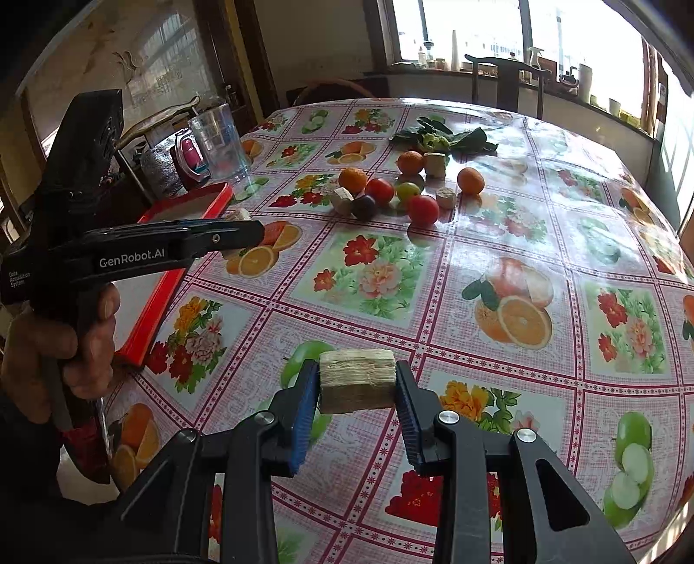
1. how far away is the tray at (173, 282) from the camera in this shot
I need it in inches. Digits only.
9.4
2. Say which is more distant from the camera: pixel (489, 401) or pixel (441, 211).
pixel (441, 211)
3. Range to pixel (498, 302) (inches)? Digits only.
7.3
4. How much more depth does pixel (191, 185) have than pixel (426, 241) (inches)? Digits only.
11.6
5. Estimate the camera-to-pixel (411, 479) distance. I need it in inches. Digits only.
4.7
